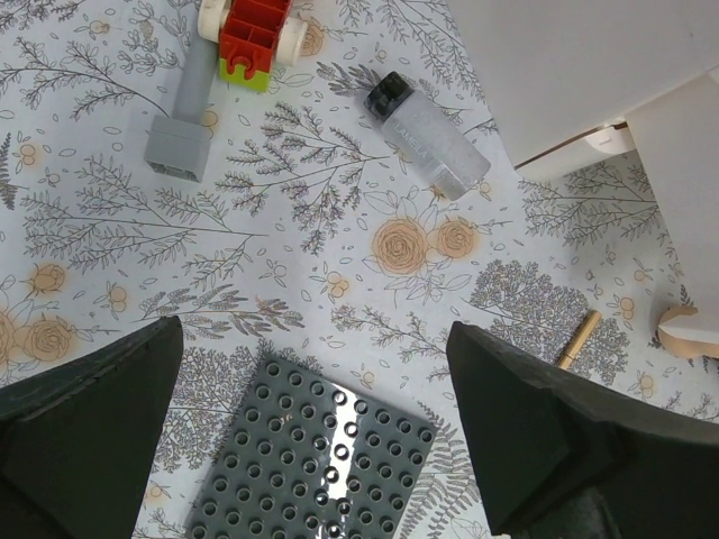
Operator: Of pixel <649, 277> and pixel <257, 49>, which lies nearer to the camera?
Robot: pixel <257, 49>
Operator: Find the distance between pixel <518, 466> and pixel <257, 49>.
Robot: about 10.4 inches
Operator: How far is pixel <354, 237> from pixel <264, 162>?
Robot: about 3.1 inches
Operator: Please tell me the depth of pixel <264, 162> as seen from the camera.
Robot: about 12.8 inches
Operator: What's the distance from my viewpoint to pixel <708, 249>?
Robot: about 10.5 inches
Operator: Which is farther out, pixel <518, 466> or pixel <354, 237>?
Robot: pixel <354, 237>
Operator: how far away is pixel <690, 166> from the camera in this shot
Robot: about 10.1 inches
